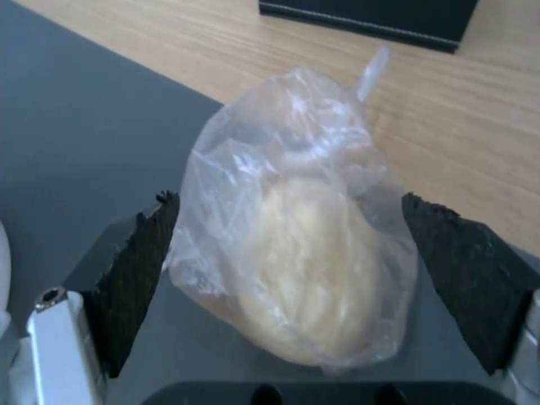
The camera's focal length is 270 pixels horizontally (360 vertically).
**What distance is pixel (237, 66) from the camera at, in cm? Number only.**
26.3

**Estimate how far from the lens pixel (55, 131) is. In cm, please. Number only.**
23.5

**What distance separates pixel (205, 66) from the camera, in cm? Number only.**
26.7

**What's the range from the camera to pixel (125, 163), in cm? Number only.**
21.4

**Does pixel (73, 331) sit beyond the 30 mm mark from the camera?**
Yes.

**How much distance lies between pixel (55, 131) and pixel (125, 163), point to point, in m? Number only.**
0.079

